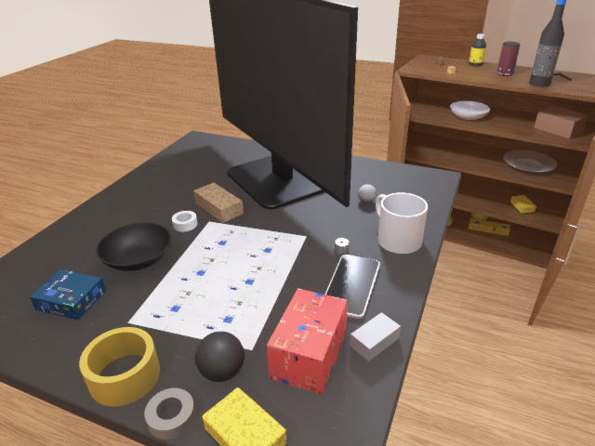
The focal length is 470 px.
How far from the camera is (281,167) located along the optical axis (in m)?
1.085

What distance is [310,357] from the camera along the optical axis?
1.945 ft

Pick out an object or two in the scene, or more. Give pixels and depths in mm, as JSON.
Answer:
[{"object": "box", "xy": [218, 202], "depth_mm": 981}, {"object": "mug", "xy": [398, 227], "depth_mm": 845}]

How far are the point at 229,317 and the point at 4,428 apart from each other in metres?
1.241

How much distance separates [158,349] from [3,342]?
9.56 inches

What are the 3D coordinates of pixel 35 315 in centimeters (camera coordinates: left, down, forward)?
(42.4, 15.0, 76.4)

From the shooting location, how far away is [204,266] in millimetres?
858

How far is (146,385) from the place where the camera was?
628mm

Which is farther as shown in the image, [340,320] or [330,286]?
[330,286]

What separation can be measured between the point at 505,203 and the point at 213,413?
6.428 ft

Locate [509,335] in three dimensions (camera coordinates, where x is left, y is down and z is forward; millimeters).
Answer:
(-805, 428, 1785)

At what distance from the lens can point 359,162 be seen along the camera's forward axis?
1190mm

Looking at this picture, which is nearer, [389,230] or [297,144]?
[389,230]

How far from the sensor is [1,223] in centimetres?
252.2

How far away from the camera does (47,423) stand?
5.007ft

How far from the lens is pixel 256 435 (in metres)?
0.544

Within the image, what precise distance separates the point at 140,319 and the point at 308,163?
433mm
